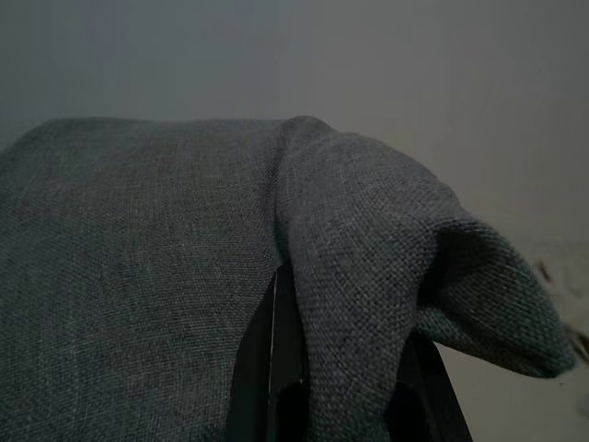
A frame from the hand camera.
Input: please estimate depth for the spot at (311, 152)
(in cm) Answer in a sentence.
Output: The depth of the spot at (311, 152) is 11.1 cm.
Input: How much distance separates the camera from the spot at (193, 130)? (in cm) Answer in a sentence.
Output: The spot at (193, 130) lies at roughly 15.4 cm from the camera.
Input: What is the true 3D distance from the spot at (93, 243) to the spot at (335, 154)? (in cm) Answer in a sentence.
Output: In the real scene, the spot at (93, 243) and the spot at (335, 154) are separated by 7.6 cm, point to point.
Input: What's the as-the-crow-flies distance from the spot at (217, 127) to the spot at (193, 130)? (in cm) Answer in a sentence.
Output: The 3D distance between the spot at (217, 127) and the spot at (193, 130) comes to 1.0 cm.
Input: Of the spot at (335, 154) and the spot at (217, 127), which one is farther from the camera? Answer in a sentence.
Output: Of the spot at (217, 127) and the spot at (335, 154), the more distant from the viewpoint is the spot at (217, 127).
